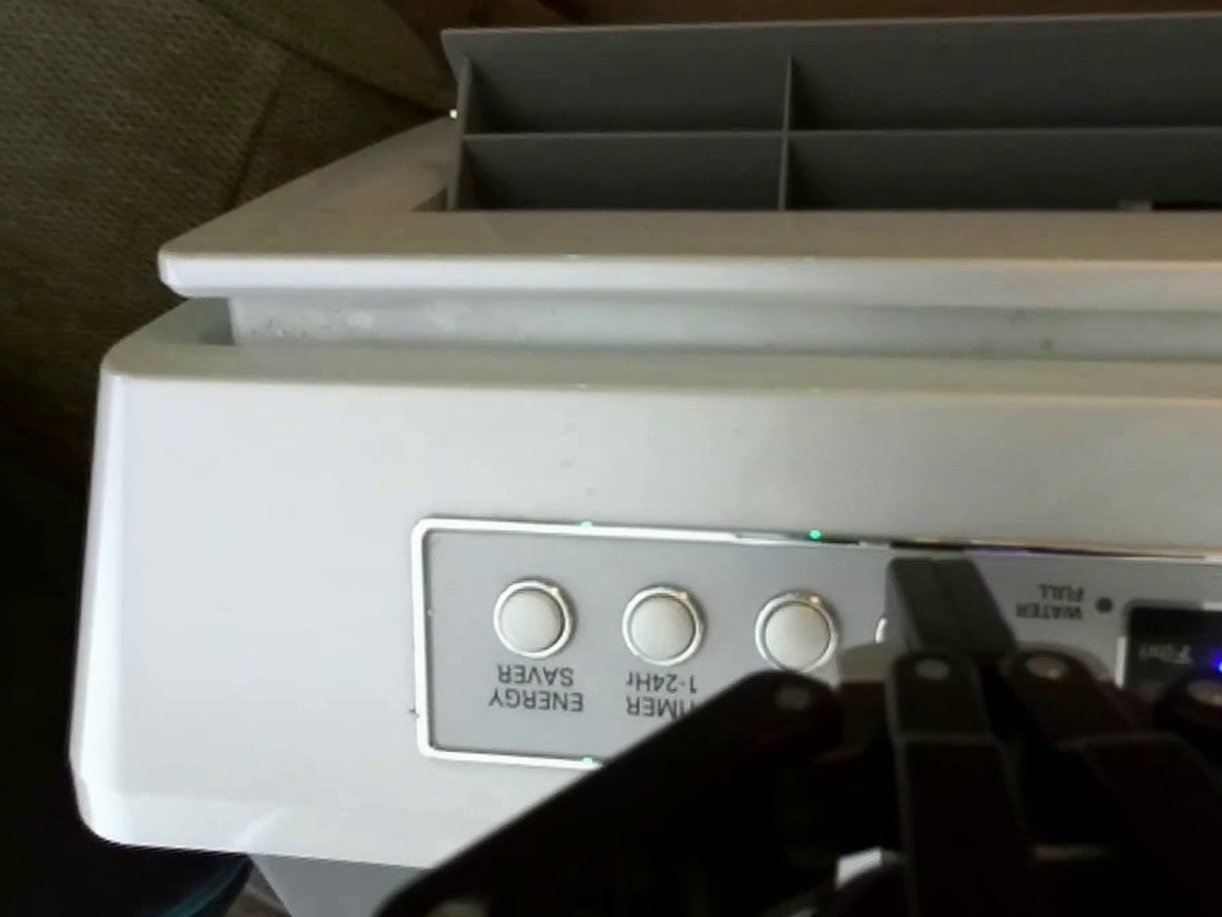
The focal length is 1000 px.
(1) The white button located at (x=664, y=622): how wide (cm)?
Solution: About 1.5 cm across.
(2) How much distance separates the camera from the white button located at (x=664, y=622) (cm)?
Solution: 19.1 cm, roughly.
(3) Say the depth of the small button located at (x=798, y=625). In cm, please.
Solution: The depth is 18.7 cm.
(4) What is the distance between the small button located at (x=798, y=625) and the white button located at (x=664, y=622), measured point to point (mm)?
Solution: 26 mm
